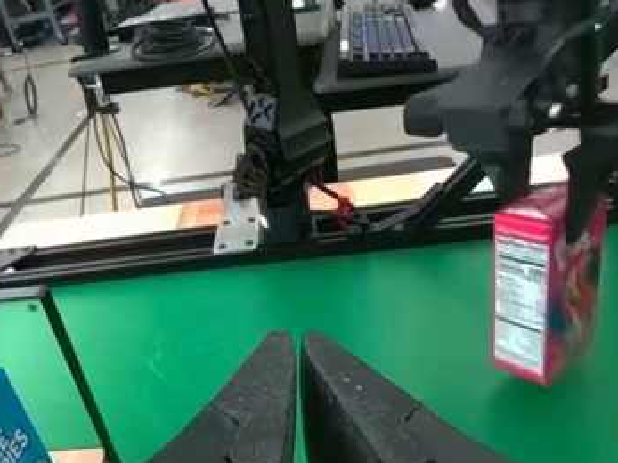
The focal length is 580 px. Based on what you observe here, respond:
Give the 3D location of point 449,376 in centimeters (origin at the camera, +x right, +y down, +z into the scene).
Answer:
(11.0, 11.5, 46.8)

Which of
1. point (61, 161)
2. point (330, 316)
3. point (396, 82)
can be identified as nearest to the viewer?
point (330, 316)

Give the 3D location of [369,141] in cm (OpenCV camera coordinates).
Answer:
(29.7, -45.6, 301.5)

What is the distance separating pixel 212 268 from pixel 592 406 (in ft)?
1.25

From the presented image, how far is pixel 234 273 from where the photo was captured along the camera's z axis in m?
0.62

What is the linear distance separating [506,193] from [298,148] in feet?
0.71

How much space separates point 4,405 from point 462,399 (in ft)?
1.05

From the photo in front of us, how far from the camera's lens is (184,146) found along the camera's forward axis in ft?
10.90

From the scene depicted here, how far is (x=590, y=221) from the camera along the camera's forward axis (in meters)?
0.41

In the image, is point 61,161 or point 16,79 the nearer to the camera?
point 61,161

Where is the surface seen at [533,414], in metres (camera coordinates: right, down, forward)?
(0.160, 0.131, 0.428)

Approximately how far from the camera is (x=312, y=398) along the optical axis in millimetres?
87

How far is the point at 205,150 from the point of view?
10.612ft

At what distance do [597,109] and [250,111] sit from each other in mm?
309

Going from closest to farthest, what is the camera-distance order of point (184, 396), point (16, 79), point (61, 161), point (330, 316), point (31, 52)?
point (184, 396)
point (330, 316)
point (61, 161)
point (16, 79)
point (31, 52)

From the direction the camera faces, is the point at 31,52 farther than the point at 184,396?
Yes

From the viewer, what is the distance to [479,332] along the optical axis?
508 mm

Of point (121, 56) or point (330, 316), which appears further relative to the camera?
point (121, 56)

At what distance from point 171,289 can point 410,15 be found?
2.787ft

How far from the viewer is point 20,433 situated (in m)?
0.28

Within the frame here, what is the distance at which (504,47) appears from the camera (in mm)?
359

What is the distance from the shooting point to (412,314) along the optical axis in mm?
537

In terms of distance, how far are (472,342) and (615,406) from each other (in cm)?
11.1
